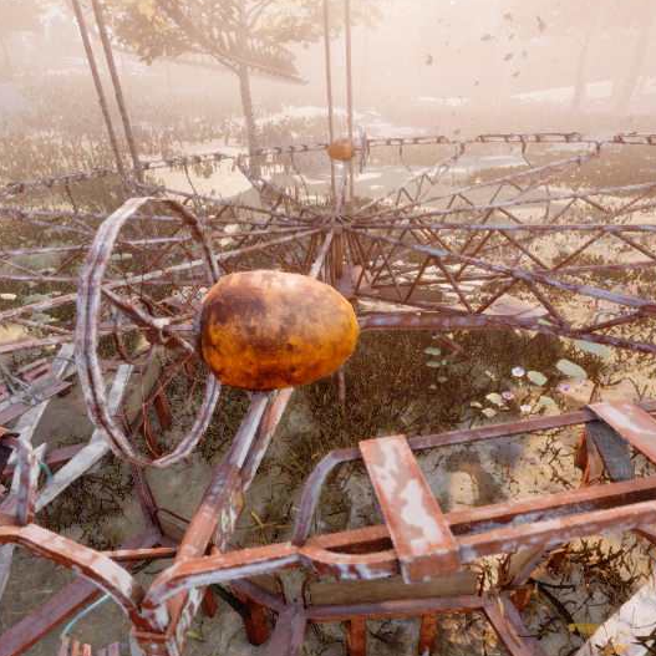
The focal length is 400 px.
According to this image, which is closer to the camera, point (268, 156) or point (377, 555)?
point (377, 555)

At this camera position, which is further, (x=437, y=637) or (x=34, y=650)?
(x=34, y=650)

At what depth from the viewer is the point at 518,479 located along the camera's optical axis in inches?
222

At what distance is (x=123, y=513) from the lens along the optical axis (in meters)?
6.01

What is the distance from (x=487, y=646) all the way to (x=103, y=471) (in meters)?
6.16

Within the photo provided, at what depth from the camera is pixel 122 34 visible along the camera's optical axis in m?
20.2

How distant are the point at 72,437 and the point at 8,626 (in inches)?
127

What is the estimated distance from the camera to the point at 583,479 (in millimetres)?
5144

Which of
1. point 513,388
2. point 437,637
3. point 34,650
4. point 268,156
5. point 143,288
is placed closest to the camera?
point 437,637

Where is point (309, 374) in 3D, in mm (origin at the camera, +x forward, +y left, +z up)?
(1387, 67, -161)

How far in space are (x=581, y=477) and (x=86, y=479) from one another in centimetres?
758

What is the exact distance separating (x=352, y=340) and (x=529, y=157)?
3262 cm

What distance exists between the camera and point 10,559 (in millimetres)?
4094

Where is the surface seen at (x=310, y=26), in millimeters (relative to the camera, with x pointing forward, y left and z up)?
(24876, 1135, 18938)

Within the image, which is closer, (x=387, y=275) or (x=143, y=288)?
(x=387, y=275)

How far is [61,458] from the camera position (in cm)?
540

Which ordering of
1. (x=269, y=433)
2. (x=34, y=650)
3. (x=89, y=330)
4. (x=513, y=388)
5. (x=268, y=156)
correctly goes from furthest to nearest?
(x=268, y=156), (x=513, y=388), (x=34, y=650), (x=269, y=433), (x=89, y=330)

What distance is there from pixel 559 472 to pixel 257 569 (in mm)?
6254

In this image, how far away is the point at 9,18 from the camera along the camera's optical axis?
42.8m

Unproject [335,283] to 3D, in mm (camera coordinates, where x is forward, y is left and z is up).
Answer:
(5235, -89, 588)

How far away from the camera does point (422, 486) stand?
27.9 inches

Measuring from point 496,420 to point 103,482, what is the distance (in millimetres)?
6415

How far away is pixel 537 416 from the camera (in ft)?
20.8
